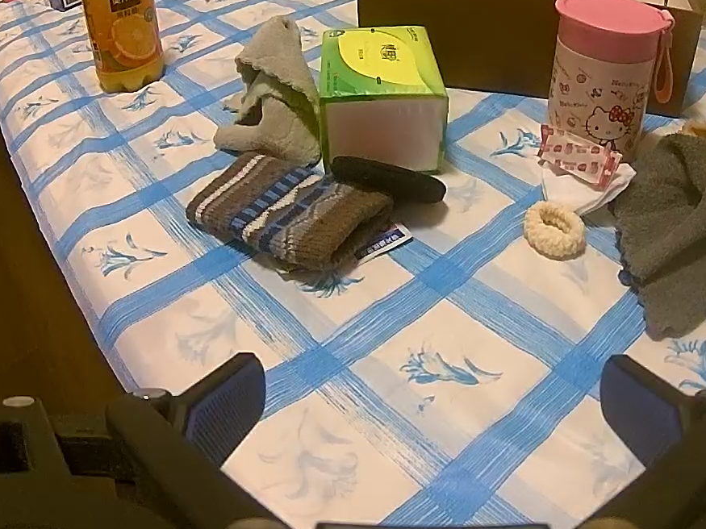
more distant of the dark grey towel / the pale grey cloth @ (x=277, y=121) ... pale grey cloth
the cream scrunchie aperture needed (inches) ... 2
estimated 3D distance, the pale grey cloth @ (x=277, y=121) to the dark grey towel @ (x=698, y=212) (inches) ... 13
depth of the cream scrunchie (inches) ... 17
